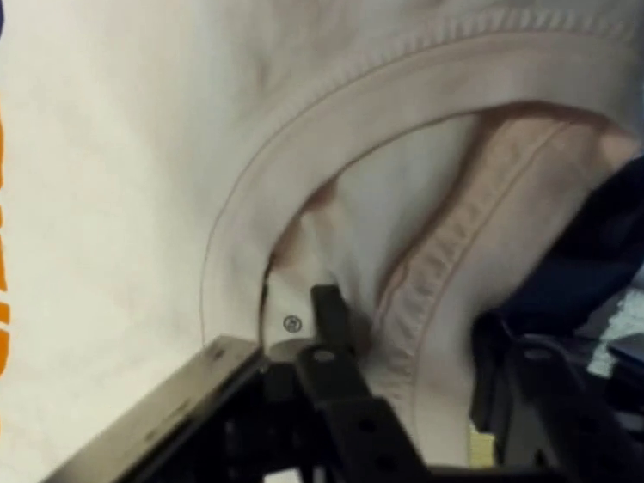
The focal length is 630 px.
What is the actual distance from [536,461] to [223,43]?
12.3 centimetres

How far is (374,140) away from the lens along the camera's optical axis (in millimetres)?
160

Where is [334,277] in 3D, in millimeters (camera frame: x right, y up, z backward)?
(3, -10, -172)

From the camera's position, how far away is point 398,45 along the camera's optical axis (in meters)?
0.156

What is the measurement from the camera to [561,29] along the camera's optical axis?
15.5cm

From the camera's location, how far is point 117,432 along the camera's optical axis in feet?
0.325

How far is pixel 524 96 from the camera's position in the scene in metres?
0.156

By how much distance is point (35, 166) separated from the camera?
0.193m

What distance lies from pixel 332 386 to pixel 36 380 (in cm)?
14.6

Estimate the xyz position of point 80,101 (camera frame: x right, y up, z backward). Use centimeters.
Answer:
(-7.0, 4.0, -18.0)

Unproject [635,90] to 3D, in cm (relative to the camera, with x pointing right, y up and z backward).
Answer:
(7.8, 3.7, -16.3)

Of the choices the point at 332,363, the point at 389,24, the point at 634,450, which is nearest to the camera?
the point at 634,450

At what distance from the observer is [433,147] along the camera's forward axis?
159mm

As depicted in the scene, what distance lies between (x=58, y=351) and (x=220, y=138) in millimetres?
100

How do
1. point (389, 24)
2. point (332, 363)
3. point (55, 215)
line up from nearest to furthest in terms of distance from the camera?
1. point (332, 363)
2. point (389, 24)
3. point (55, 215)

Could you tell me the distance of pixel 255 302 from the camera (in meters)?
0.181

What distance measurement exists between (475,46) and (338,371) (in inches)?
3.36

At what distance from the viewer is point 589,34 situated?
0.513 feet

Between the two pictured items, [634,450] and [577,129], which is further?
[577,129]

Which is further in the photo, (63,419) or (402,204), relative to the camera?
(63,419)

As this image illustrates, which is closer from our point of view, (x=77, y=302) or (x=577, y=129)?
(x=577, y=129)

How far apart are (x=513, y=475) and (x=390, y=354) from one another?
0.242ft

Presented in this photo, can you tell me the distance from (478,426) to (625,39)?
0.100m
